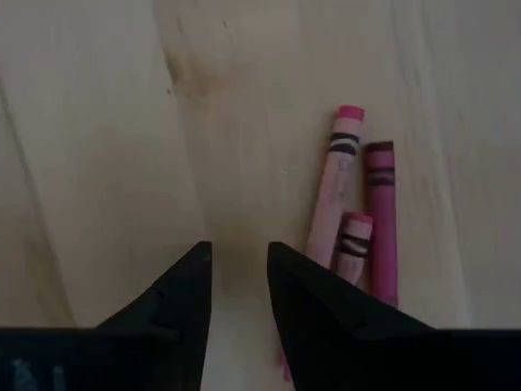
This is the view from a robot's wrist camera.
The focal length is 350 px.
The gripper is lined up with the magenta crayon near (357, 224) once it moves 0.038 m to the right and 0.007 m up.
Aiming the tool tip at the pink crayon near (350, 113) without moving forward requires 0.035 m to the right and 0.042 m up.
Projected onto the approach axis, the distance from the fingertips to the pink crayon near (350, 113) comes to 0.023 m.
